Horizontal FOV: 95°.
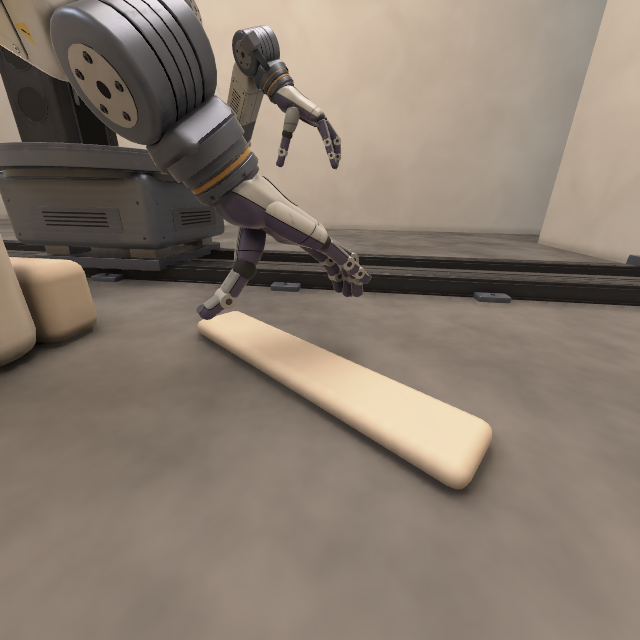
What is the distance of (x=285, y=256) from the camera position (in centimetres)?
82.3

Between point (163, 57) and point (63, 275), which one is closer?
point (163, 57)

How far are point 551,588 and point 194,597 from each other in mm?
174

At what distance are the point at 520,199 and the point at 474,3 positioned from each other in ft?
3.50

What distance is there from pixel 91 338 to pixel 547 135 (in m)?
2.39

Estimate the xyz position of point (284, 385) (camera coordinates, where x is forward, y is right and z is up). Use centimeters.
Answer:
(30.0, -3.6, -6.7)

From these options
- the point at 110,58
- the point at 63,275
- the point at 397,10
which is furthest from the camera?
the point at 397,10

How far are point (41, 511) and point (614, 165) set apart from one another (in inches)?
64.54

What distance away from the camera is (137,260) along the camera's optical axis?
2.067ft

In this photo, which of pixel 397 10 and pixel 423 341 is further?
pixel 397 10

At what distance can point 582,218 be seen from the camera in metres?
1.18

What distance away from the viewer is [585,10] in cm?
151.5

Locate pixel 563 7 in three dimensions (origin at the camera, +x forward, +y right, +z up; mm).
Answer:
(1522, 1263, 1621)

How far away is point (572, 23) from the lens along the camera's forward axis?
153.9cm

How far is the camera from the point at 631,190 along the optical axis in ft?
3.20

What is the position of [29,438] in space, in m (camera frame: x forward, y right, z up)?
(0.229, -0.226, -0.092)

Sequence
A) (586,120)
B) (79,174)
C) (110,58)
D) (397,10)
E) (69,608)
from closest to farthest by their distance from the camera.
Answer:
(69,608) → (110,58) → (79,174) → (586,120) → (397,10)

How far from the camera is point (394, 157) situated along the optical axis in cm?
186.6

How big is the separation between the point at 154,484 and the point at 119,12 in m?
0.28

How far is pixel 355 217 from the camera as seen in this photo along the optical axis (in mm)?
2027

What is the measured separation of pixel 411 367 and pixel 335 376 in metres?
0.11

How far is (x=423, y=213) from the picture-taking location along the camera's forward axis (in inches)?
77.32

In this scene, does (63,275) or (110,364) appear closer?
(110,364)
